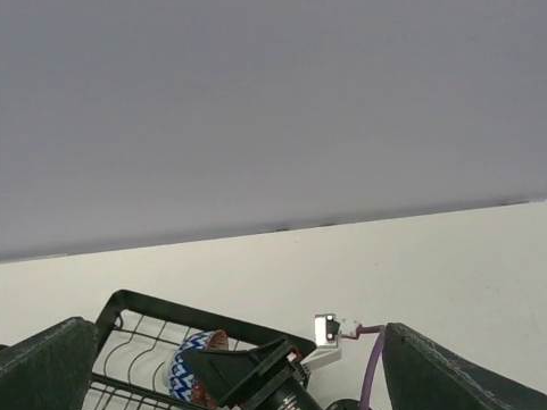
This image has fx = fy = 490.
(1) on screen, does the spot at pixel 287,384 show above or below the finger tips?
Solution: below
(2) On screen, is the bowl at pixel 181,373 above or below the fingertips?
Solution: below
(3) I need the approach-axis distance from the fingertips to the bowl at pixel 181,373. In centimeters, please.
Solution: 19.1 centimeters
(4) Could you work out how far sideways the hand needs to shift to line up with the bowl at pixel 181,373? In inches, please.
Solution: 3.1 inches to the left
